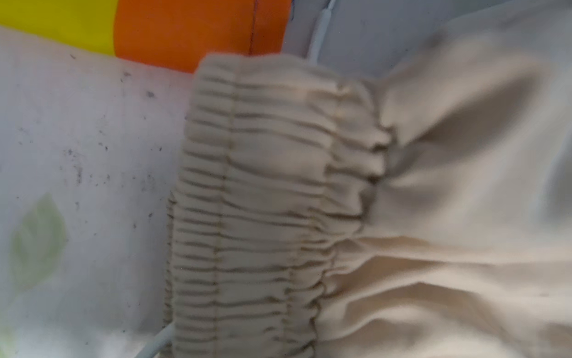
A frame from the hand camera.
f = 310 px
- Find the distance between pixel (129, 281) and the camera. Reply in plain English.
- The camera is 10.5 cm from pixel (129, 281).
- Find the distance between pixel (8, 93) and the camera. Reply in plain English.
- The camera is 8.9 cm from pixel (8, 93).
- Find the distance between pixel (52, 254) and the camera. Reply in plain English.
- The camera is 9.4 cm from pixel (52, 254).
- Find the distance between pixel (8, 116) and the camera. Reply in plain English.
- The camera is 8.9 cm from pixel (8, 116).
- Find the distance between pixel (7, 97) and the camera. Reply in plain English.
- The camera is 8.9 cm from pixel (7, 97).
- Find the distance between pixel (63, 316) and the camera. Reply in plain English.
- The camera is 9.6 cm from pixel (63, 316).
